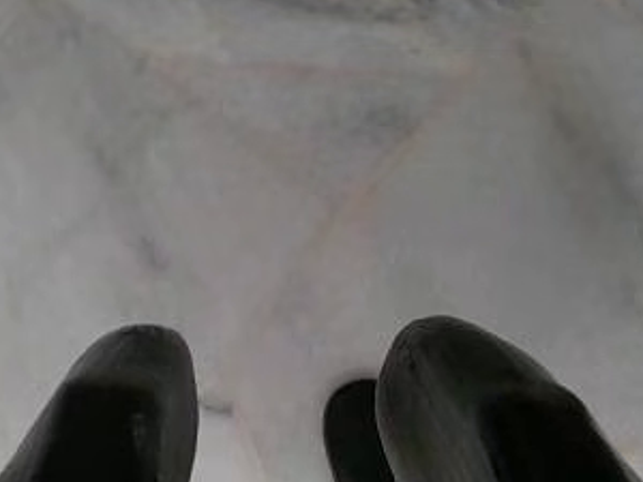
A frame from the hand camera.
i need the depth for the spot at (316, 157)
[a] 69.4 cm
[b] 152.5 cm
a
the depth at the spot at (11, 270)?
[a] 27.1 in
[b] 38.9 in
a
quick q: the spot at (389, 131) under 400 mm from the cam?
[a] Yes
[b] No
b
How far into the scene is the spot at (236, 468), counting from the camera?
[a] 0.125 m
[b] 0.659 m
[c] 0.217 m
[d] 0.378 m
b
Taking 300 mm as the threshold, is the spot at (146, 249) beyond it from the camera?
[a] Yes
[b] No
a
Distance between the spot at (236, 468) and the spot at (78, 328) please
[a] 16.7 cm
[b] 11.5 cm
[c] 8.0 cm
a
